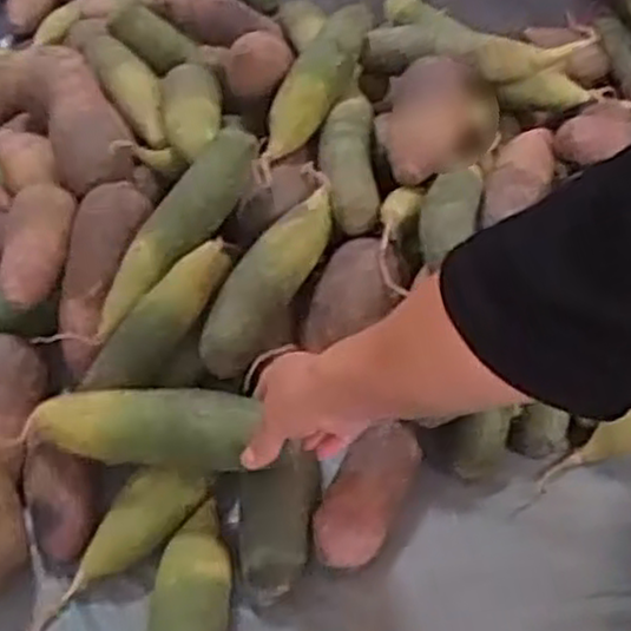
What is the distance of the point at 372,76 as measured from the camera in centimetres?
96.8

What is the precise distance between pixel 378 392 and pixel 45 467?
0.329m

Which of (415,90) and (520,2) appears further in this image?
(520,2)

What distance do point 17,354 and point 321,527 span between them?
307 millimetres

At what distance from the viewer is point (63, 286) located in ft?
2.582

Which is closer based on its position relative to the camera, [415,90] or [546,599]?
[546,599]

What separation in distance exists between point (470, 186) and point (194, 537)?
0.398 meters

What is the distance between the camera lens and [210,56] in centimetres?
104.4

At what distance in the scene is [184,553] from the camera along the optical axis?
673 mm

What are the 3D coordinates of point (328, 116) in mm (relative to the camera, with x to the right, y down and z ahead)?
(13, -201, 884)

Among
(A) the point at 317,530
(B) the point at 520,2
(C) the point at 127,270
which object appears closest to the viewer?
(A) the point at 317,530

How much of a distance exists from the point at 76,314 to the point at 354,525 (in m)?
0.315

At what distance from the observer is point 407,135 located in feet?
2.768

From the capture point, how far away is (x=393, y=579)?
718 mm

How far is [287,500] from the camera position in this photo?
2.297 ft

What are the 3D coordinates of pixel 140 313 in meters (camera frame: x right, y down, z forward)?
(-0.147, -0.002, 0.733)

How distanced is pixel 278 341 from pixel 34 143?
360 mm

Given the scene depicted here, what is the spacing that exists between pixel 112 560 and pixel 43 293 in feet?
0.803

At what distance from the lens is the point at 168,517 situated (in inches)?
27.51

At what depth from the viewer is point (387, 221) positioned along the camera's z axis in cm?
80.5

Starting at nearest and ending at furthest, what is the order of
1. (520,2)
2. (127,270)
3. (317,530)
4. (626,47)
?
(317,530) < (127,270) < (626,47) < (520,2)

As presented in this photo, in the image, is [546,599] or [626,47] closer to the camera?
[546,599]

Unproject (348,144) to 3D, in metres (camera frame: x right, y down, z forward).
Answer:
(0.031, -0.164, 0.843)
